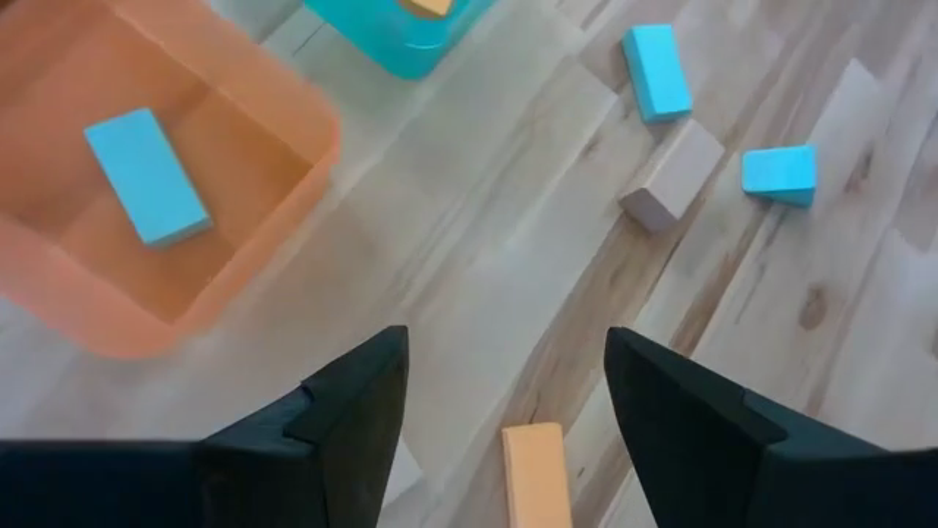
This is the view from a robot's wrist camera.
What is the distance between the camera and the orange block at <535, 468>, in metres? 0.245 metres
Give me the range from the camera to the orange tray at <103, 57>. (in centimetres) 23.6 centimetres
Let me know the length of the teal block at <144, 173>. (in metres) 0.063 metres
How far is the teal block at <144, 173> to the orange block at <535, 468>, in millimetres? 238 millimetres
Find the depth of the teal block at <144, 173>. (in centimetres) 21.8 centimetres
